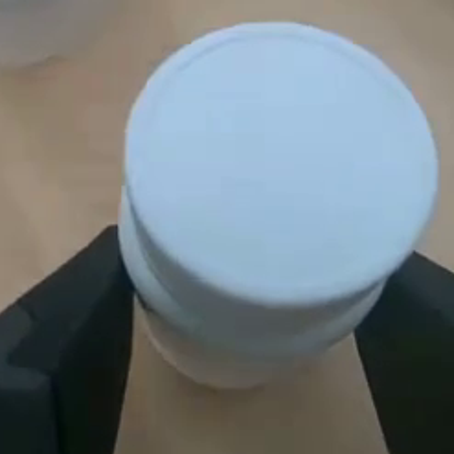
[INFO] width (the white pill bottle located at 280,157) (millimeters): 44
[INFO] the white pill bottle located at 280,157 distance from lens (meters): 0.072
